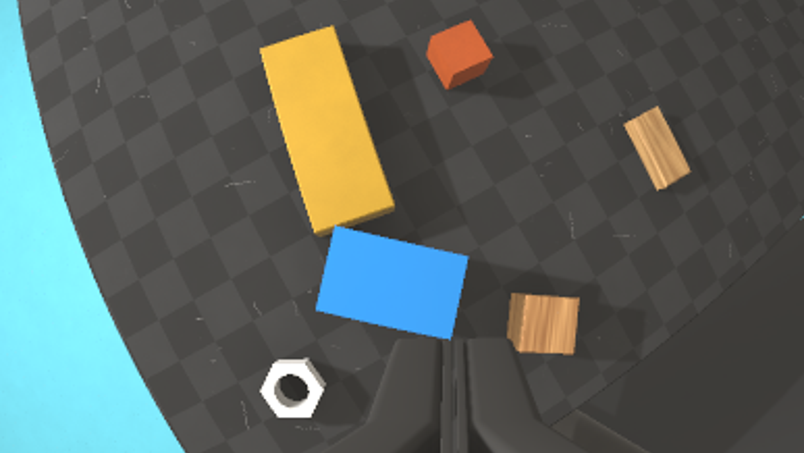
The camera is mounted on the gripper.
three-part gripper move to the block @ x=327, y=131 = Left 9 centimetres, then up 2 centimetres, then forward 25 centimetres.
left/right shift for the nut @ x=281, y=400 = Left 12 centimetres.
horizontal and vertical fingertip correction for the block @ x=458, y=55 = Right 0 centimetres, then up 7 centimetres.
